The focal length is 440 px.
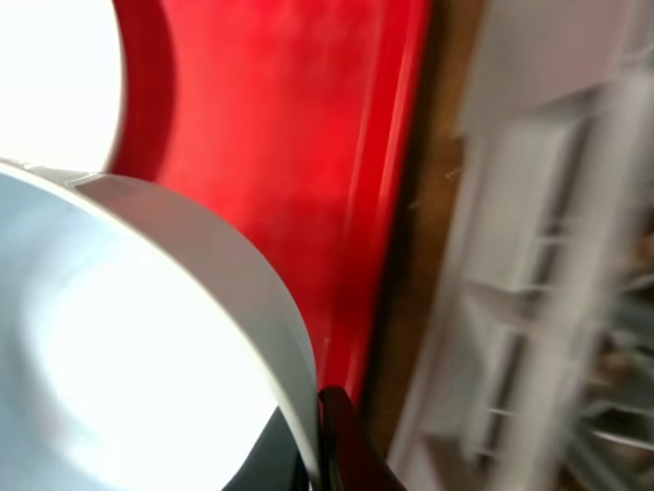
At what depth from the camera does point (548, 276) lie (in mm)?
184

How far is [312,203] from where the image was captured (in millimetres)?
193

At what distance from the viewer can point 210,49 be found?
0.187m

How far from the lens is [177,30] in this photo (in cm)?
18.6

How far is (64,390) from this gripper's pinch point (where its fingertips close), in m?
0.078

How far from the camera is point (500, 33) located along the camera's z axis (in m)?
0.177

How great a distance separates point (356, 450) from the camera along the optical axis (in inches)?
2.54

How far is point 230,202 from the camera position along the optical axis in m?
0.193

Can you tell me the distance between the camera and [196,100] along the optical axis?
189 millimetres

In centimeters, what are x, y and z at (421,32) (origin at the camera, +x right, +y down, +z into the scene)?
(3.8, -8.6, 17.7)

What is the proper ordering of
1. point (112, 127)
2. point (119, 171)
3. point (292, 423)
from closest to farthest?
1. point (292, 423)
2. point (112, 127)
3. point (119, 171)

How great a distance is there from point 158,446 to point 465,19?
7.45 inches

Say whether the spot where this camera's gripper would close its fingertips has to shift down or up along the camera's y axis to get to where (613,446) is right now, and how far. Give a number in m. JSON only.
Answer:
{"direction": "down", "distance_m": 0.051}

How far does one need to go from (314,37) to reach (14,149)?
5.61 inches

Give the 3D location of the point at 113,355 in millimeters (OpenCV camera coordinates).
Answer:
(-58, 30, 119)

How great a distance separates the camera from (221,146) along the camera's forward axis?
0.628 feet

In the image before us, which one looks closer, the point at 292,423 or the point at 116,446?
the point at 292,423

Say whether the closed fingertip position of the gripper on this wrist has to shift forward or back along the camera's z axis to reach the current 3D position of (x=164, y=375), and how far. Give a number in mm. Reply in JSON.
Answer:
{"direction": "forward", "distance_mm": 23}

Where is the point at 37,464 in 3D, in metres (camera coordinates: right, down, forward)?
(-0.080, 0.060, 0.119)

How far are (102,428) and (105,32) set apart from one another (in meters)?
0.144

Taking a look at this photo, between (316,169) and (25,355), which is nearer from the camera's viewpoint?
(25,355)

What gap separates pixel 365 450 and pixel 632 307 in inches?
6.62

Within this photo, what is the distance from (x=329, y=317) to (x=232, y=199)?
67mm

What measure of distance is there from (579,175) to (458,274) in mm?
62

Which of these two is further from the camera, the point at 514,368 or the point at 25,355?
the point at 514,368

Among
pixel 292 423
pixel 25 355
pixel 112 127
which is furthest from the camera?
pixel 112 127

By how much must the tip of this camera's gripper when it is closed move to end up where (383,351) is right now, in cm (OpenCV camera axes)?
(2.8, 1.2, 10.1)
